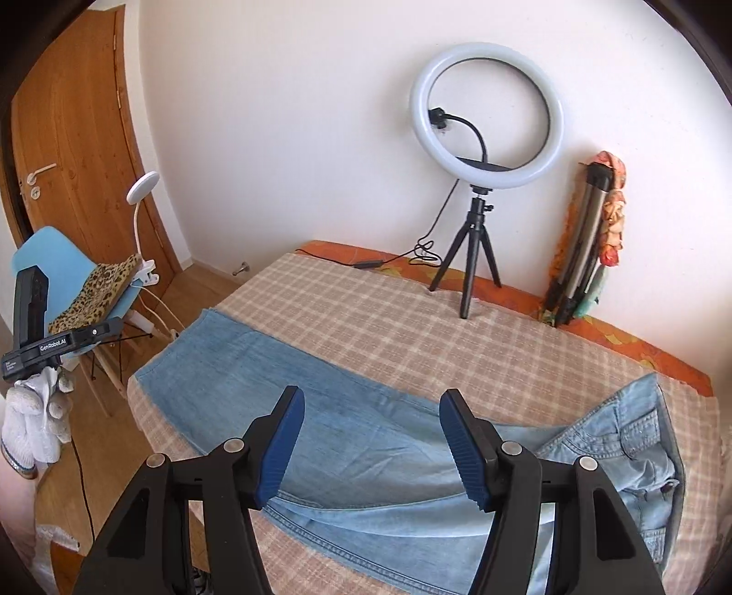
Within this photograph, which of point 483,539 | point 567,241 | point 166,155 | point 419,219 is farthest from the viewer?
point 166,155

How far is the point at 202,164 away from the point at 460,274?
1.062 meters

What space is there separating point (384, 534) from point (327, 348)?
31.2 cm

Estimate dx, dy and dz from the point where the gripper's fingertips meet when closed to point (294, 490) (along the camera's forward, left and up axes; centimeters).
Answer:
(15.9, 9.2, -18.1)

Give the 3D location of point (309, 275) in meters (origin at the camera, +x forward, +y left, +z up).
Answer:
(0.652, 0.138, 0.090)

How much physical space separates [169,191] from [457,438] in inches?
69.70

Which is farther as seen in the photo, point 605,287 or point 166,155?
point 166,155

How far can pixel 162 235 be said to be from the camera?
1.300 metres

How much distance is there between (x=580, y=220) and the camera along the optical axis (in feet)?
1.149

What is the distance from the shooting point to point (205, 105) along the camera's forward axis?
0.661 meters

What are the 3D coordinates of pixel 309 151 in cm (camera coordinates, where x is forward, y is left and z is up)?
(62.0, 14.9, 41.4)

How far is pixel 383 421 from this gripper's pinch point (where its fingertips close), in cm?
26.3

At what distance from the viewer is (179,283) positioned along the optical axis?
1.382 meters

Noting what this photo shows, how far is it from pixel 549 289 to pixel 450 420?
19.58 inches

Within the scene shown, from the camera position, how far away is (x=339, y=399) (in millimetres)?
398

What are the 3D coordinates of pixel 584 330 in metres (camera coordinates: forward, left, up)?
(0.453, -0.447, -0.035)

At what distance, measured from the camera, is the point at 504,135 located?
1.222 feet

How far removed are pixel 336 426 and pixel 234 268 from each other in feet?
3.799

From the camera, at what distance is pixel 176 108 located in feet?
2.404

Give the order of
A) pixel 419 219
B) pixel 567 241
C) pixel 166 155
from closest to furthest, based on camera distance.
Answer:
pixel 567 241 < pixel 419 219 < pixel 166 155

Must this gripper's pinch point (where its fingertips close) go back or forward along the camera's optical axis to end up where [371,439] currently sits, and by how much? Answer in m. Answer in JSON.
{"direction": "forward", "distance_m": 0.220}

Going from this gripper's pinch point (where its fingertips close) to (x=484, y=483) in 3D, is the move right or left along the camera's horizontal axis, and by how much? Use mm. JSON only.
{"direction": "right", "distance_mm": 31}

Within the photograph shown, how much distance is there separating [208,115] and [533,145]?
1003mm

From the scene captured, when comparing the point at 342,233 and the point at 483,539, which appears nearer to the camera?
the point at 483,539

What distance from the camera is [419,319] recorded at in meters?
0.513

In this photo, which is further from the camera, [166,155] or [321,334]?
[166,155]

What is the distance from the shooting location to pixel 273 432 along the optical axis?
8.0cm
